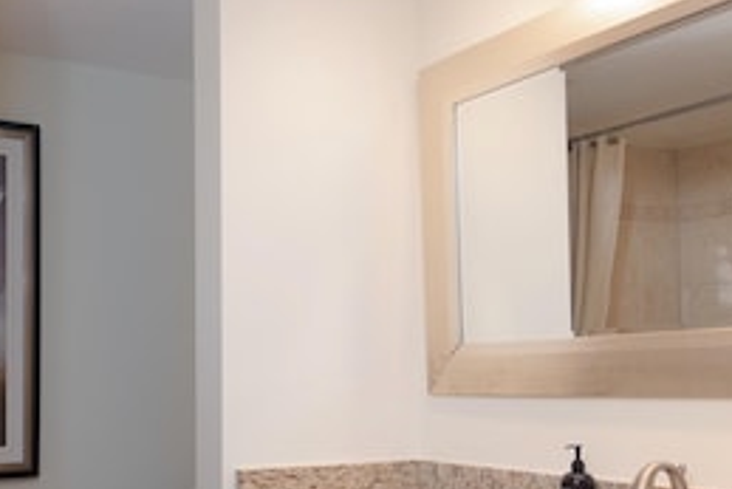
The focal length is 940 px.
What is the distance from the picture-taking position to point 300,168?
8.24ft

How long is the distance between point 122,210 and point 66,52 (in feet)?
1.98

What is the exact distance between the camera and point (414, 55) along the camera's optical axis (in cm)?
279

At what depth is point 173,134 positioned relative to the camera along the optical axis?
3548 millimetres

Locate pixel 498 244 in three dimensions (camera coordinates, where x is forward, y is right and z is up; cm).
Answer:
(251, 33, 0)

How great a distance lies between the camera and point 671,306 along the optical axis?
2156 millimetres

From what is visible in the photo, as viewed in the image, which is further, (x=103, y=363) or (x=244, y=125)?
(x=103, y=363)

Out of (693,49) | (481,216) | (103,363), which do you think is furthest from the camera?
(103,363)

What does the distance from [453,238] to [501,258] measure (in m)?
0.16

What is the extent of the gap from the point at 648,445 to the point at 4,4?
7.00ft

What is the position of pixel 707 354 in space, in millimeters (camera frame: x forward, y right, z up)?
(2054, 678, -225)

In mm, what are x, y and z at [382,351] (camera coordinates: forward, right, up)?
(2635, 36, -297)

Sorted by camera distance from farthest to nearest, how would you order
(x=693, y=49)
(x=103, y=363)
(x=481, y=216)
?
(x=103, y=363)
(x=481, y=216)
(x=693, y=49)

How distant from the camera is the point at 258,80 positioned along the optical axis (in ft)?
8.04

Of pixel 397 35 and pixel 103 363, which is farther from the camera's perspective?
pixel 103 363

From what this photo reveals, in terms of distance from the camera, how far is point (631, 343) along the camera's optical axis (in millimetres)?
2211

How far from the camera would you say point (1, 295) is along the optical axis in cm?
303

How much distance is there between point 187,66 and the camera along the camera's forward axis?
3.43m

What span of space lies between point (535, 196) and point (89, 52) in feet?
5.46

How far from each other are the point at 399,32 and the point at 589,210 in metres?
0.81

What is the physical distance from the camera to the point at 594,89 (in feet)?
7.60

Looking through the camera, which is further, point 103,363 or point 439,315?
point 103,363

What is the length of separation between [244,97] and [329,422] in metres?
0.89
